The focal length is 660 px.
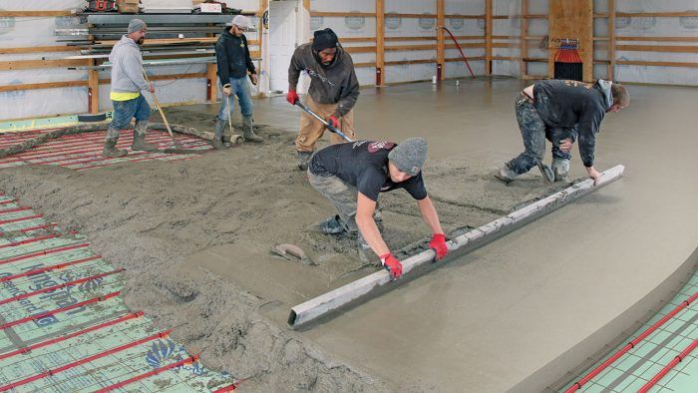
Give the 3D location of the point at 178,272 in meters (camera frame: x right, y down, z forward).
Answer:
(-1.07, 0.48, 4.18)

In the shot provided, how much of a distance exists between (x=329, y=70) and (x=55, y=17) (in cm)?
580

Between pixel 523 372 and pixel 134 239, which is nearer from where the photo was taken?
pixel 523 372

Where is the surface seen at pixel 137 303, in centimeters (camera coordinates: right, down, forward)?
(-124, 63, 390)

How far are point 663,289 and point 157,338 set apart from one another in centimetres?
298

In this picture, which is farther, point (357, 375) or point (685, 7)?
point (685, 7)

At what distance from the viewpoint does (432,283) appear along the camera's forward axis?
13.3ft

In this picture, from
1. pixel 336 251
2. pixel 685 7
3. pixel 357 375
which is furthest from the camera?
pixel 685 7

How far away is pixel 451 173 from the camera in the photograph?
6.65m

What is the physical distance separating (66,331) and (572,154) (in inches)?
228

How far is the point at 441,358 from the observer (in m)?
3.16

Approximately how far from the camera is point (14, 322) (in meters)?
3.70

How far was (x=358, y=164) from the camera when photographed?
4.01 metres

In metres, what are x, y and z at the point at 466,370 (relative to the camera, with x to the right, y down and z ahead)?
(0.54, 0.80, 3.05)

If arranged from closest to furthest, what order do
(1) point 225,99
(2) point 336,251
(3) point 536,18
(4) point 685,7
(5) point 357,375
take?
(5) point 357,375 < (2) point 336,251 < (1) point 225,99 < (4) point 685,7 < (3) point 536,18

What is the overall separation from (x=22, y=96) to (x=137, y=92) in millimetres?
3645

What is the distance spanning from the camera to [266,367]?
3188 mm

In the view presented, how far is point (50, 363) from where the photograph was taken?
10.8ft

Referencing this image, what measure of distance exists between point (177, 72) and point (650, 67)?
10238mm

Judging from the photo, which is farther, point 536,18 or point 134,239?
point 536,18

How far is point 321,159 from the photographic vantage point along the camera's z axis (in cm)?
438

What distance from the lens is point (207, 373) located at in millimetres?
3211

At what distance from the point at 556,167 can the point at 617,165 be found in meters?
1.18
